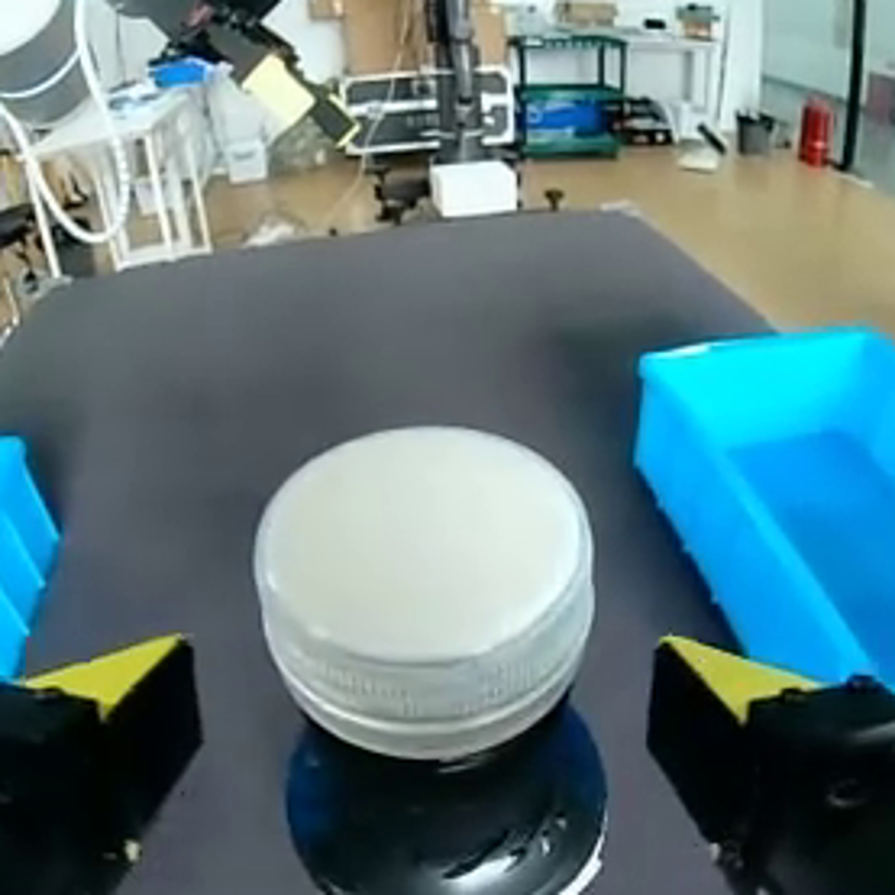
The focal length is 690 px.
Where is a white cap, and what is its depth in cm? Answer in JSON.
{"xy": [421, 557], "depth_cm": 7.8}
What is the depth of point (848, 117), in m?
3.646
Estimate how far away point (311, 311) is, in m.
0.572
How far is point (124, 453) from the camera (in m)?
0.416
